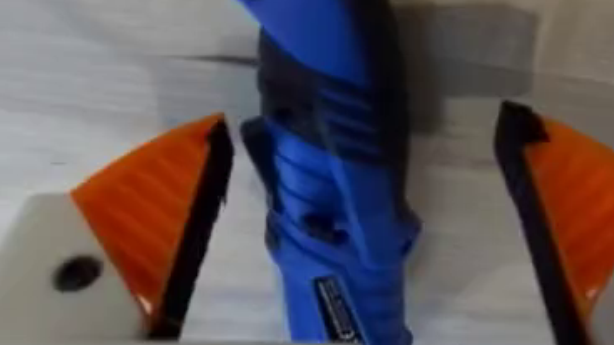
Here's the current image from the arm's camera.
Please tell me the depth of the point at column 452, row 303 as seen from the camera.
11.6 in, roughly.
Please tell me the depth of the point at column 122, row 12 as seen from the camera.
8.6 in, roughly.
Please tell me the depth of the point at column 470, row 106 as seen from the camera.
9.3 in, roughly.
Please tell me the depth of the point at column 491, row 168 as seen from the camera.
9.9 in, roughly.
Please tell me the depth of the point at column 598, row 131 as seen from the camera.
9.5 in, roughly.
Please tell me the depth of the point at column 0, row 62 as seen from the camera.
9.0 in, roughly.
